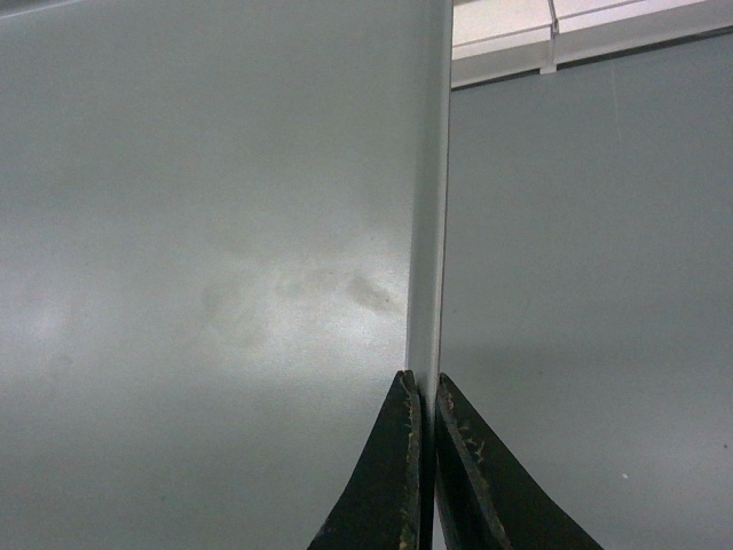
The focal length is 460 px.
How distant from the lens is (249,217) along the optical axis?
5.09 inches

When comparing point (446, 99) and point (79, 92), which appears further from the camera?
point (79, 92)

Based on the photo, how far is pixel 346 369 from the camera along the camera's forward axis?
11.0cm

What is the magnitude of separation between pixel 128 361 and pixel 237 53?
10.2cm

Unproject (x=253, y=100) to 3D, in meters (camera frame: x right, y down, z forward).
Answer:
(-0.038, -0.056, 0.141)

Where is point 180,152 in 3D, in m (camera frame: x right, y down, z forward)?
(-0.061, -0.040, 0.142)

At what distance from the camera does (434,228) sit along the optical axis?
0.117 meters

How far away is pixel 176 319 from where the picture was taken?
125 millimetres

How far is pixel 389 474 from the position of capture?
2.69 inches

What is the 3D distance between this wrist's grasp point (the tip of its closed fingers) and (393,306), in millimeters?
21

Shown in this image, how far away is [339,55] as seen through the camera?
141 millimetres

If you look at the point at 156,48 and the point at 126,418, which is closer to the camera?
the point at 126,418

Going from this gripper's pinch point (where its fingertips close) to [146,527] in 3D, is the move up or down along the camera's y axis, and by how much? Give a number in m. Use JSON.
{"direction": "down", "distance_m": 0.038}

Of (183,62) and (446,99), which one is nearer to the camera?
(446,99)

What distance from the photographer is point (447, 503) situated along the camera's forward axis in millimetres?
81

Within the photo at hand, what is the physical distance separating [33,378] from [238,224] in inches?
2.95

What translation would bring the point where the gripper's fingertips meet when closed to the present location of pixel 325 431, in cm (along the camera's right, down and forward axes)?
(-2.1, 1.2, 0.6)

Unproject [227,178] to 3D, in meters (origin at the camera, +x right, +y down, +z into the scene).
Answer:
(-0.044, -0.031, 0.135)

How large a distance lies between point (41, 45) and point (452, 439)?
21.2 centimetres

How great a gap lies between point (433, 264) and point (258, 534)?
75mm

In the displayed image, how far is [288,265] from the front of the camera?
0.122m

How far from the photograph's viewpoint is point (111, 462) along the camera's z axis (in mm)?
118

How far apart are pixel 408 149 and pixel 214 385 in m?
0.080

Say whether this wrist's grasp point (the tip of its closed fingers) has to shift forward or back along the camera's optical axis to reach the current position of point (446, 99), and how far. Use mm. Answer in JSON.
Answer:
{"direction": "forward", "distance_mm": 24}

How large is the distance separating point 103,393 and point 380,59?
0.402ft
